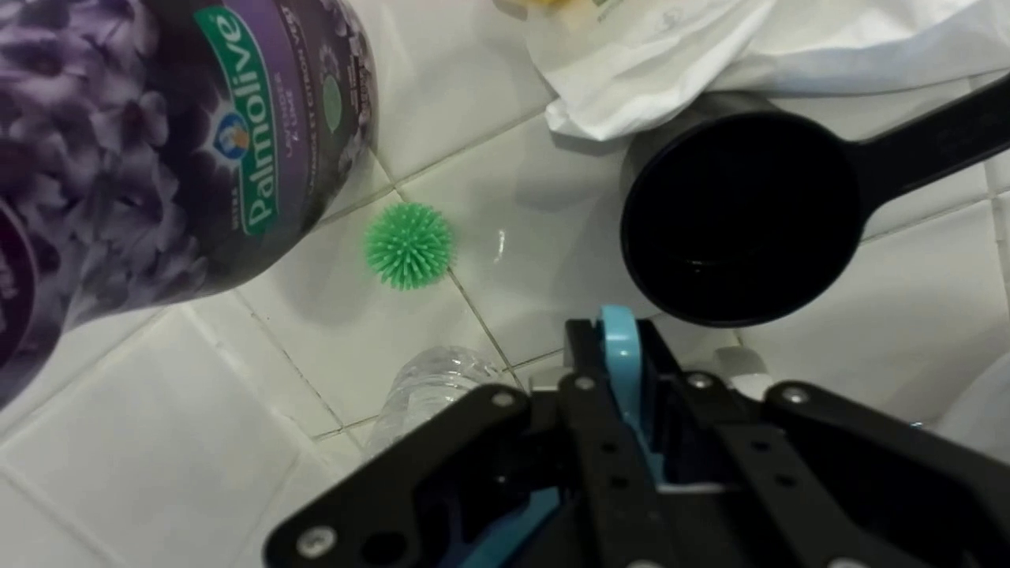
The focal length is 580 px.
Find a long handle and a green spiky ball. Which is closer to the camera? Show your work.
Long handle: at (941, 143), depth ≈ 17.2 cm
Green spiky ball: at (408, 235), depth ≈ 24.7 cm
Compare the depths: 17.2 < 24.7
Closer to the camera: long handle
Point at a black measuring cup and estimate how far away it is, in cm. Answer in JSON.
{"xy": [755, 196], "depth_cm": 23.3}
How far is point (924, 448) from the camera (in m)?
0.103
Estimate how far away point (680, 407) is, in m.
0.121
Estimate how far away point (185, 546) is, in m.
0.265
